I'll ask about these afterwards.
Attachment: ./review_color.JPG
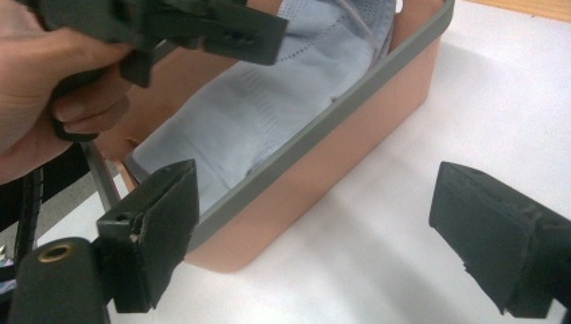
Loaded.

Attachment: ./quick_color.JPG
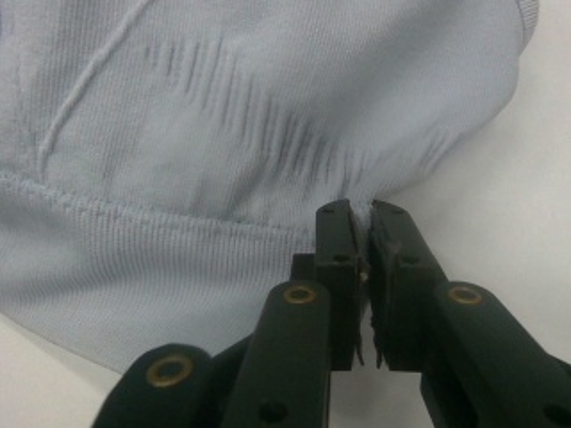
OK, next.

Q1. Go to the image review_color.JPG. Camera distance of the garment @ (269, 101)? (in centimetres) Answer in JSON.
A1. {"answer_cm": 24.3}

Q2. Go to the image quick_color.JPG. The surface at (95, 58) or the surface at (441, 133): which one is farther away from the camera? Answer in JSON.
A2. {"answer": "surface at (95, 58)"}

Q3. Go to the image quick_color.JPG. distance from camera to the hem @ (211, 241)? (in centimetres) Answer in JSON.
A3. {"answer_cm": 9.9}

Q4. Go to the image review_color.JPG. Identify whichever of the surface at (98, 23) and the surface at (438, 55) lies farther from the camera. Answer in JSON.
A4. {"answer": "surface at (438, 55)"}

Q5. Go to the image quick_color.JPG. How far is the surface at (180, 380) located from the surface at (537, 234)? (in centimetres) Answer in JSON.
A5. {"answer_cm": 14.4}

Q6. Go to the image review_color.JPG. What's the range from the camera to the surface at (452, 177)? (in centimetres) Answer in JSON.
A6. {"answer_cm": 8.1}

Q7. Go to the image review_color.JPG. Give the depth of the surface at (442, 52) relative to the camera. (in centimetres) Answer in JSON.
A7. {"answer_cm": 27.6}

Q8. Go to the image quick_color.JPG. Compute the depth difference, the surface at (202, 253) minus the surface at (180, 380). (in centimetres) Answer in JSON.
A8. {"answer_cm": 4.5}

